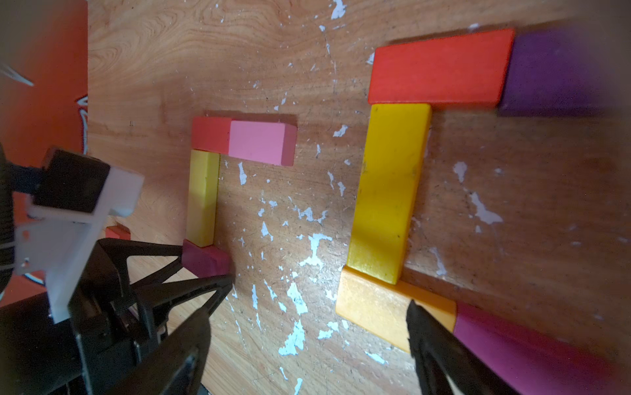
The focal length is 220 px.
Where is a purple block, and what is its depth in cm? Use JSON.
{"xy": [552, 71], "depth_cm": 8.5}
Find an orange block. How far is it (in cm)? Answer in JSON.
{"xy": [372, 308], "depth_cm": 12.7}
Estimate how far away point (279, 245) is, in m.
0.184
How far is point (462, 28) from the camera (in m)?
0.113
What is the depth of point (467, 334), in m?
0.102
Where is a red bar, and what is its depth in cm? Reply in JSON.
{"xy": [437, 68], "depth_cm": 10.6}
